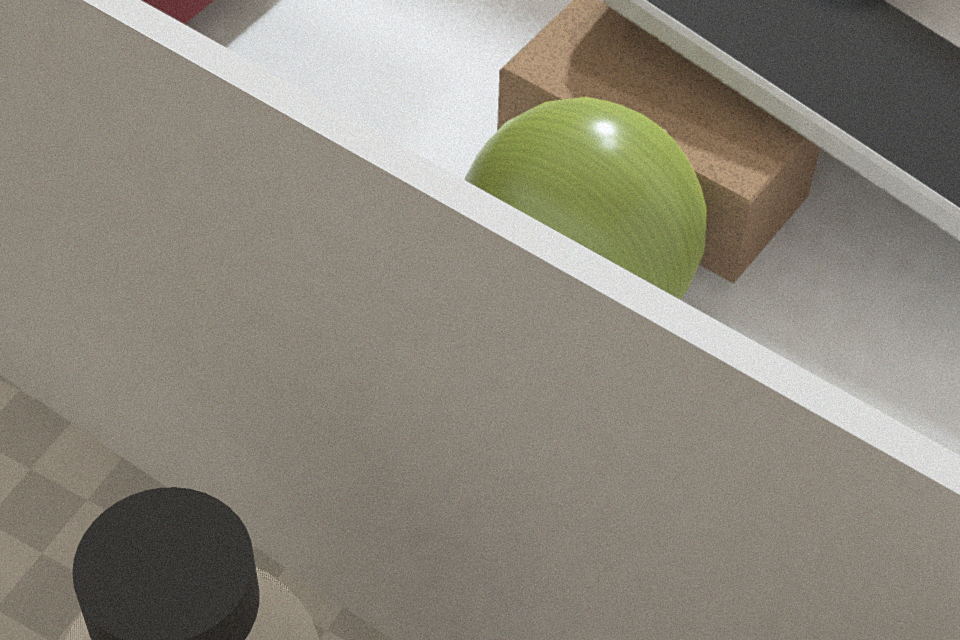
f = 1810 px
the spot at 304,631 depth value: 33 centimeters
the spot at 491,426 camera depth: 34 centimeters
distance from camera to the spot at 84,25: 33 centimeters
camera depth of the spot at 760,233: 50 centimeters
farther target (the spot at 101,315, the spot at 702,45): the spot at 702,45
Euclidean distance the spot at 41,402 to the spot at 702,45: 20 centimeters
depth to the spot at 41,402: 48 centimeters
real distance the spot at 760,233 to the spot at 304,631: 21 centimeters
